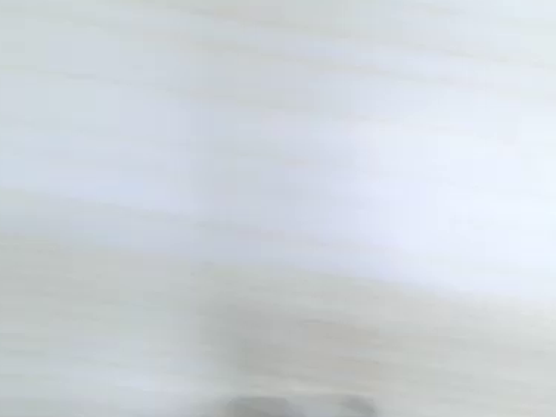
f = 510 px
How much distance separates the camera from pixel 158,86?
12.4 centimeters
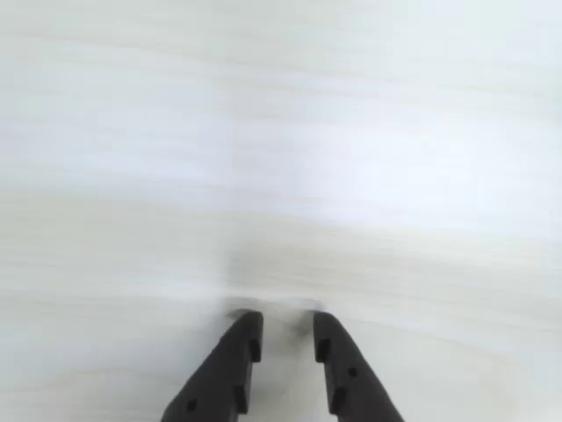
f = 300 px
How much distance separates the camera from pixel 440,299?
12.0 centimeters
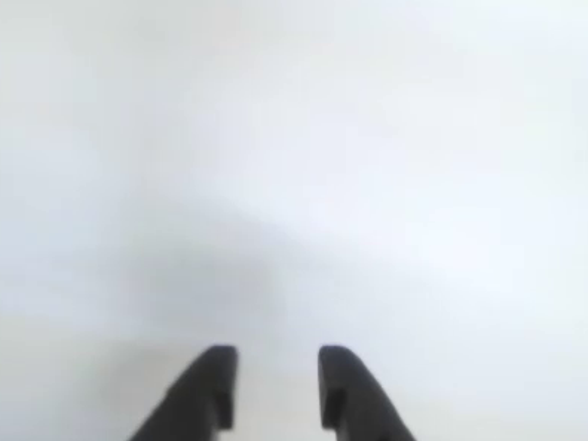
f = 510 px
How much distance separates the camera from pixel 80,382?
13.3 centimeters
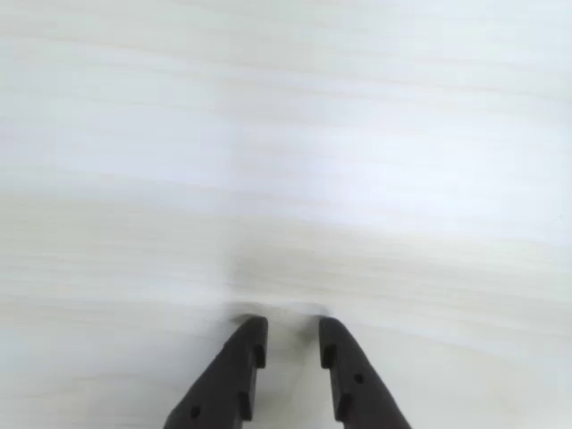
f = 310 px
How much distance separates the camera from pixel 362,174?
12.2 centimeters
